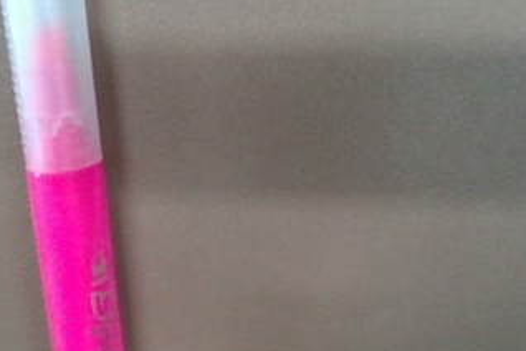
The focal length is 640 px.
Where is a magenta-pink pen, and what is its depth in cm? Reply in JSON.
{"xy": [45, 24], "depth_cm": 11.7}
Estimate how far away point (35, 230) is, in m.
0.13
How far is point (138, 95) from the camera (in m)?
0.13
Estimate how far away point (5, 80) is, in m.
0.13
